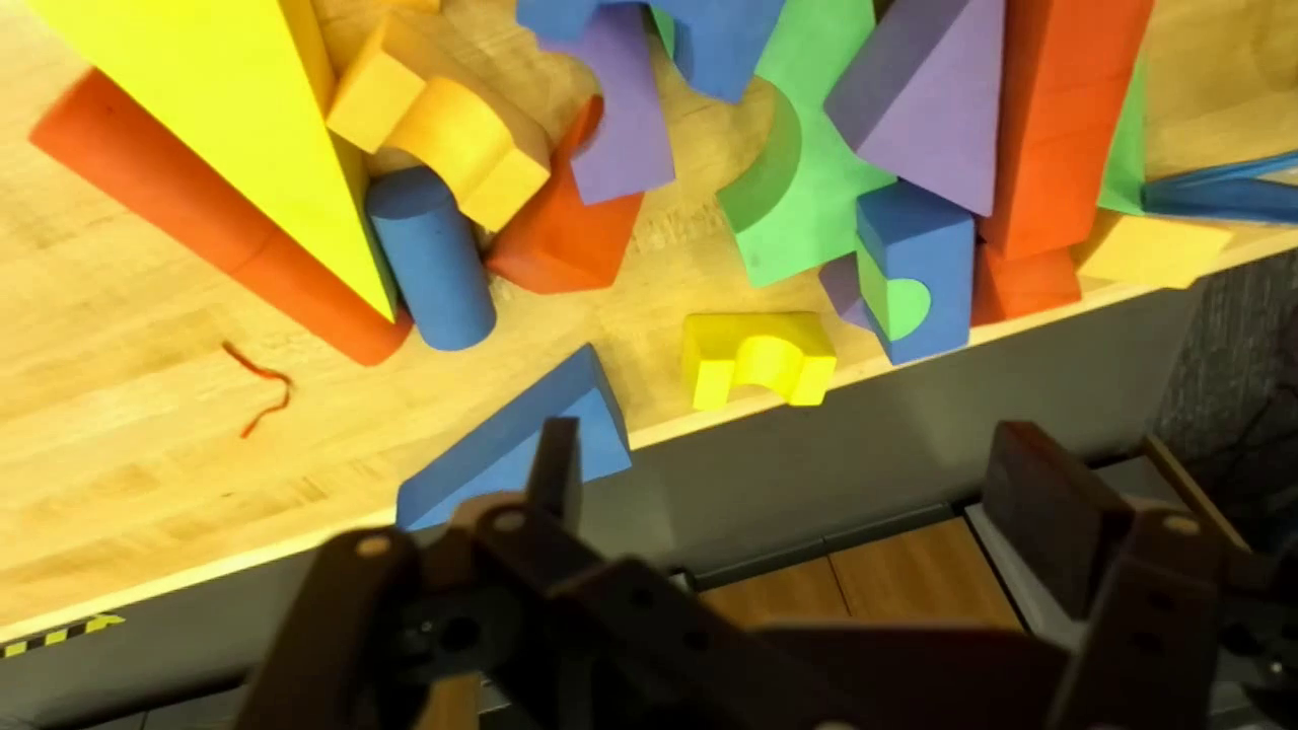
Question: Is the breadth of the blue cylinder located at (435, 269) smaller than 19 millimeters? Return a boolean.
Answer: false

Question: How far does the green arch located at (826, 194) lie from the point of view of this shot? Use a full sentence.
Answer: The picture puts the green arch located at (826, 194) at a depth of 318 millimeters.

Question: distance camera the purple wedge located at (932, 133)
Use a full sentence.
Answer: The depth at the purple wedge located at (932, 133) is 266 millimeters.

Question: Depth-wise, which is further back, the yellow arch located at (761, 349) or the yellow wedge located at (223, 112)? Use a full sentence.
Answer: Depth comparison of the yellow arch located at (761, 349) and the yellow wedge located at (223, 112): the farther is the yellow arch.

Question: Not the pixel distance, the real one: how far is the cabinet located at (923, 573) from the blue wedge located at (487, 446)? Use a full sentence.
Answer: The distance from the cabinet located at (923, 573) to the blue wedge located at (487, 446) is 2113 millimeters.

